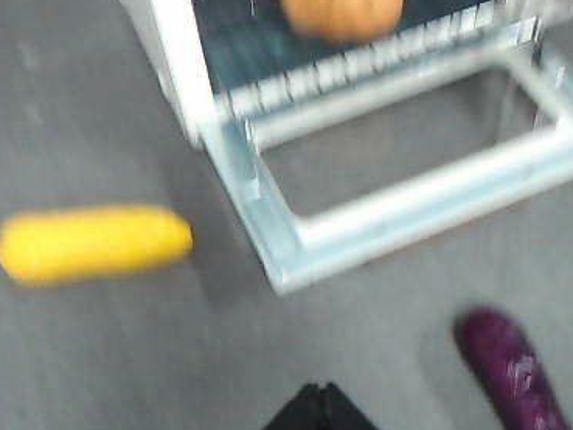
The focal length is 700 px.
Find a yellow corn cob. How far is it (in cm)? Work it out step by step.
Position in the image: (118, 239)
Endpoints: (90, 209), (95, 275)
Apparent span = sqrt((95 - 90)^2 + (275 - 209)^2) = 66 px
True span: about 4.8 cm
Distance from the camera = focal length * true span / apparent span = 700 * 4.8 / 66 = 50.9 cm
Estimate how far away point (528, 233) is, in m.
0.539
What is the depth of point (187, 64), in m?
0.480
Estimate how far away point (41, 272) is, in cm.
50.3
